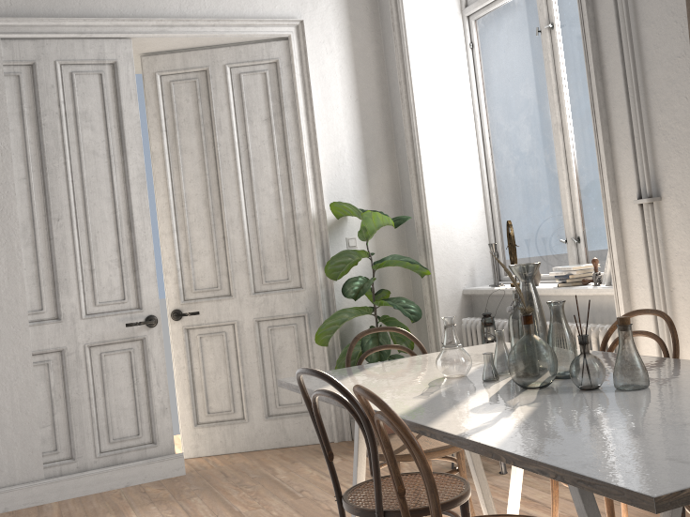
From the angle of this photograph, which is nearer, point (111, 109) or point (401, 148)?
point (111, 109)

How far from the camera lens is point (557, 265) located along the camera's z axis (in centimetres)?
524

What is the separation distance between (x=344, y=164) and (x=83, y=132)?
1.76m

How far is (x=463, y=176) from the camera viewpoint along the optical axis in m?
5.79

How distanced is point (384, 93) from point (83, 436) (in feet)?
10.1

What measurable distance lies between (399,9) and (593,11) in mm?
2038

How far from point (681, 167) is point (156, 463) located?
354 cm

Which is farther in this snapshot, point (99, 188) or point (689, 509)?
point (99, 188)

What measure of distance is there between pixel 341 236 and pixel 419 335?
35.9 inches

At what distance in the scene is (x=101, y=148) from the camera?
527 cm

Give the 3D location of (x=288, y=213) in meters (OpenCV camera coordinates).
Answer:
(-0.39, -0.31, 5.77)

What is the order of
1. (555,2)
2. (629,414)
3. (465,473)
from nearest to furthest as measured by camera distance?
1. (629,414)
2. (465,473)
3. (555,2)

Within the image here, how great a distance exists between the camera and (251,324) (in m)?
5.76

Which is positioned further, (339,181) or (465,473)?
(339,181)

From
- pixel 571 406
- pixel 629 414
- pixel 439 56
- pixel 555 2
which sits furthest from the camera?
pixel 439 56

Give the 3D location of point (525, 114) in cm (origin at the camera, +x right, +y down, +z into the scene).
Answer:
(117, -93, 537)

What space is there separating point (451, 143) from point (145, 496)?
302 cm

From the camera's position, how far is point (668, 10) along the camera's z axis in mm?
3494

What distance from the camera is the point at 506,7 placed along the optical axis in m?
5.42

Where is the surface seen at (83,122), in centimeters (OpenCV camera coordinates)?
(-165, -86, 523)

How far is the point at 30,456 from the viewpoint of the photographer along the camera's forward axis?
5007 millimetres

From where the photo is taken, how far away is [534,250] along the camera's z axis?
5.44 meters

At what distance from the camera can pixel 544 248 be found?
17.5ft
